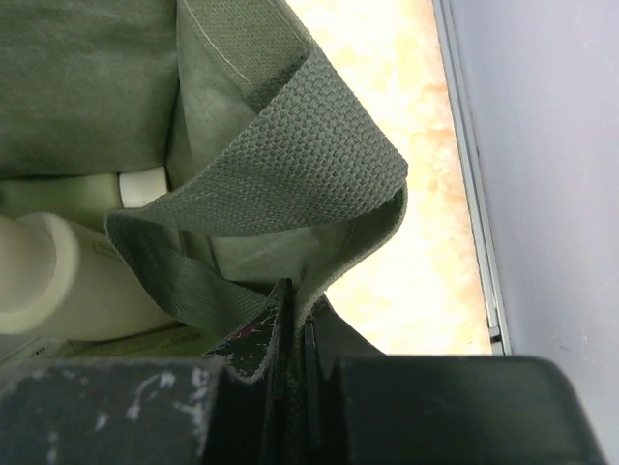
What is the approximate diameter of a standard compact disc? About 12 centimetres
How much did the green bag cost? The price of the green bag cannot be determined from the photo.
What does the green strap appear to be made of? Woven fabric webbing
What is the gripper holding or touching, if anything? A green fabric strap
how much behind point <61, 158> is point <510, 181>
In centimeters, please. about 21.4 cm
